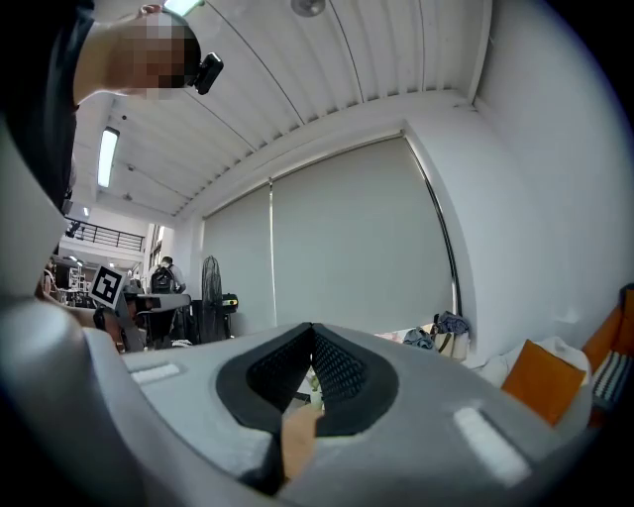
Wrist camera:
### I want to know how far the spot at (315, 231) is from the camera. Give it in m.
1.53 m

### distance camera the spot at (303, 147)
Give it in m.
1.49 m

### what is distance of the spot at (247, 138) to the camera
Give it in m.
1.48 m

### distance camera the spot at (396, 181)
Give it in m.
1.28 m

### Tell me how far into the scene the spot at (195, 194) sits, measured from the camera. Give it in m.
2.24 m

